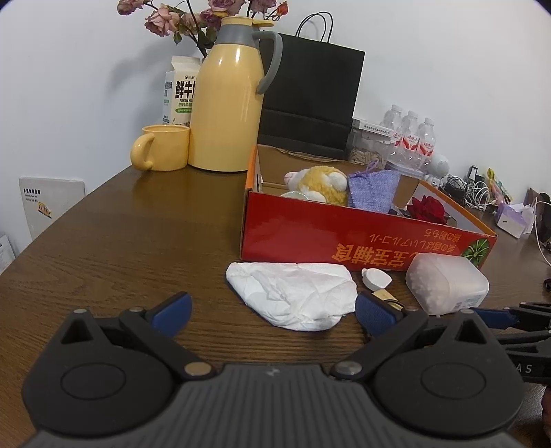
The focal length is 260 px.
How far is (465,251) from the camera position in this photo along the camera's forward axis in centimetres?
24.9

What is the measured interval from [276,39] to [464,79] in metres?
0.697

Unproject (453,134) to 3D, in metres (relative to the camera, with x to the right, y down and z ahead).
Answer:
(0.612, -0.328, 0.676)

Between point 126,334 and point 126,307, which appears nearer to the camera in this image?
point 126,334

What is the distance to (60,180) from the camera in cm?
69.2

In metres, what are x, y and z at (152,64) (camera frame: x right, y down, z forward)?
(-0.346, -0.474, 0.562)

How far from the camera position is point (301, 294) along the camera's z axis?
7.86 inches

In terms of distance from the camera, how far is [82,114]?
0.602m

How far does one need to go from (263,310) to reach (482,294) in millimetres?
230

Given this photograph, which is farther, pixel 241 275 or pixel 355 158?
pixel 355 158

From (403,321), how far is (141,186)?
1.291ft

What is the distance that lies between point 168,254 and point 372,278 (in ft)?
0.642

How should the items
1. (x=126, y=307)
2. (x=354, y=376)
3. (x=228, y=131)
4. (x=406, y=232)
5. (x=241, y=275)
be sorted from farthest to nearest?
(x=228, y=131) > (x=406, y=232) > (x=241, y=275) > (x=126, y=307) > (x=354, y=376)

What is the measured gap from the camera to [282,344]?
16.6cm

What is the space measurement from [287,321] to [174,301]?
88 millimetres

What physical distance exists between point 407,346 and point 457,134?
3.017 ft

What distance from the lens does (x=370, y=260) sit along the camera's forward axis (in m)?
0.245

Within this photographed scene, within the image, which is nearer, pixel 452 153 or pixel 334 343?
pixel 334 343

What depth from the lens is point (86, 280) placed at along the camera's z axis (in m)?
0.177

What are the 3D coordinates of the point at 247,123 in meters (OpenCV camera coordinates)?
(-0.049, -0.198, 0.448)

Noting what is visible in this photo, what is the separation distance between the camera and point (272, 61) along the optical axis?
380 millimetres

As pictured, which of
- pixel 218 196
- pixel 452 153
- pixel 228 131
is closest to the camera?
pixel 218 196

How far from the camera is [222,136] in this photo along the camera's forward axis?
1.443 feet
